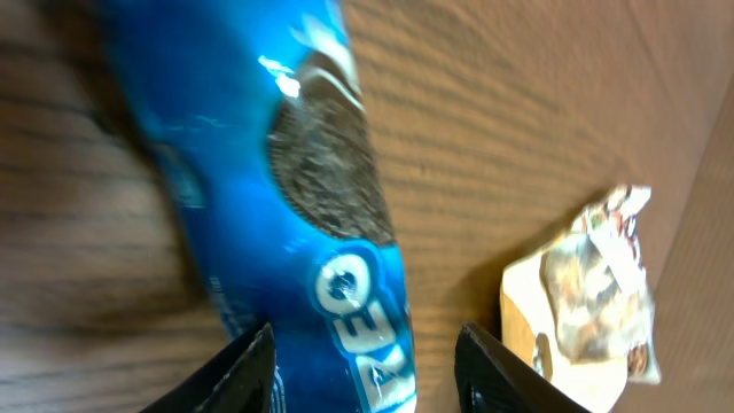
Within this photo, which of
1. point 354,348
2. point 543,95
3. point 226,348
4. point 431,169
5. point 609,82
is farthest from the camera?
point 609,82

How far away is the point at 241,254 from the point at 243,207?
13 mm

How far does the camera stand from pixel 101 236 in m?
0.09

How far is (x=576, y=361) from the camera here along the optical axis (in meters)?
0.23

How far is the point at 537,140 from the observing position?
0.21 meters

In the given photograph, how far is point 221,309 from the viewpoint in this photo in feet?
0.34

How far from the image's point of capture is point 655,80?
1.069 feet

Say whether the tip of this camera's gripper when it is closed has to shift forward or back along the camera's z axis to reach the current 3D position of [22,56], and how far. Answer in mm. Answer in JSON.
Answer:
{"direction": "back", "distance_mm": 23}

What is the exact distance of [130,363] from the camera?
0.10 meters

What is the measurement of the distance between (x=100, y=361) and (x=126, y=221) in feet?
0.12

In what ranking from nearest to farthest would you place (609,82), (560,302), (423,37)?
1. (423,37)
2. (560,302)
3. (609,82)

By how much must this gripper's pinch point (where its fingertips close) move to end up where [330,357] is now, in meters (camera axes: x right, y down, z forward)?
(-0.009, 0.009, 0.011)

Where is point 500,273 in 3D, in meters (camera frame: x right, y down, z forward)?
(0.081, 0.041, 0.220)

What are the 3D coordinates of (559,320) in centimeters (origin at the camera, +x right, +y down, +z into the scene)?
(11.9, 7.0, 22.5)

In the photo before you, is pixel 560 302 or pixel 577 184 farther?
pixel 577 184

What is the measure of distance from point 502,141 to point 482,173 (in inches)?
0.84

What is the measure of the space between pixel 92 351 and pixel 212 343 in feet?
0.10

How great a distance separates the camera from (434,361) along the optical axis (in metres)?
0.20

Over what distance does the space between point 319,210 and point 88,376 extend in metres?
0.07

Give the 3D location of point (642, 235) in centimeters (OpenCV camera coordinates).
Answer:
(31.4, 3.4, 41.4)

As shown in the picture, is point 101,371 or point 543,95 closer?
point 101,371

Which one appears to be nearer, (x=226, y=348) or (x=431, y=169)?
(x=226, y=348)

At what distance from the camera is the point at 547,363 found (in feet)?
0.68

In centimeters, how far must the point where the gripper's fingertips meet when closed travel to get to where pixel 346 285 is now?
1.6

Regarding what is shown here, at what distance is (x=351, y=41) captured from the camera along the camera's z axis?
118 millimetres

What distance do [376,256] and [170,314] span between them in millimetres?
59

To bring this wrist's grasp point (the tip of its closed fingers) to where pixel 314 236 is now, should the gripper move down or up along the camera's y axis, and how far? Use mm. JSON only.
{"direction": "up", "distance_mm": 27}
